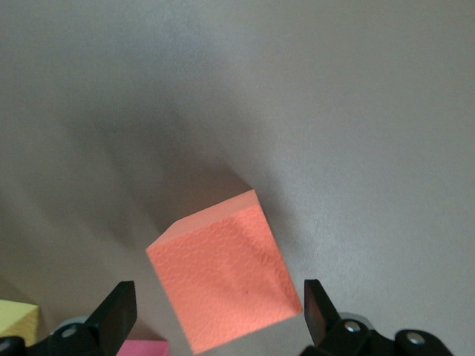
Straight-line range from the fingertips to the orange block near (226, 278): 0.04m.
